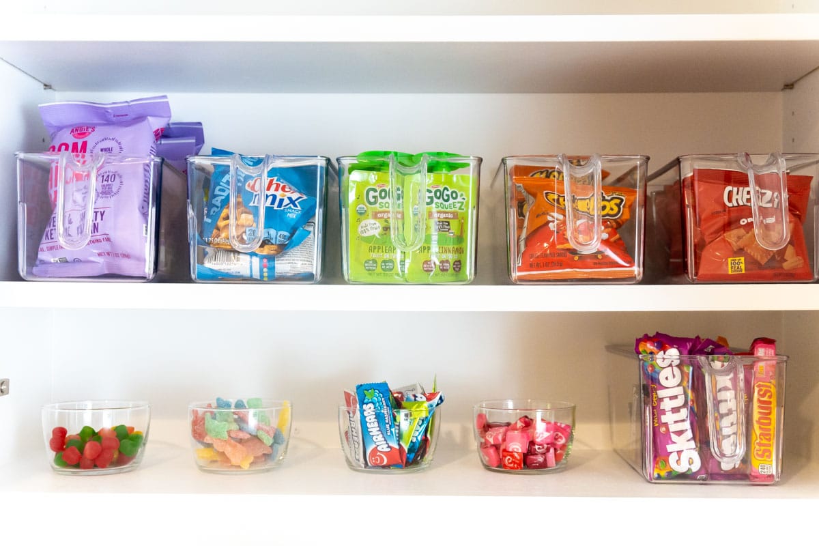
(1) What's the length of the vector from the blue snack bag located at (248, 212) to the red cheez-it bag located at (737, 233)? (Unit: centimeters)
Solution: 49.4
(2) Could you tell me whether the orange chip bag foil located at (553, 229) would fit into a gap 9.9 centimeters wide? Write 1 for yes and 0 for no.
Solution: 0
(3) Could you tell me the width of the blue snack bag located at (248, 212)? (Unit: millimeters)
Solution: 115
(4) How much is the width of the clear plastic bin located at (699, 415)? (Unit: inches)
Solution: 5.1
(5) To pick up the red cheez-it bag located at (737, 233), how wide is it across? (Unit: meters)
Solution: 0.133
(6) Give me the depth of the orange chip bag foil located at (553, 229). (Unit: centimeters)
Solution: 113.6
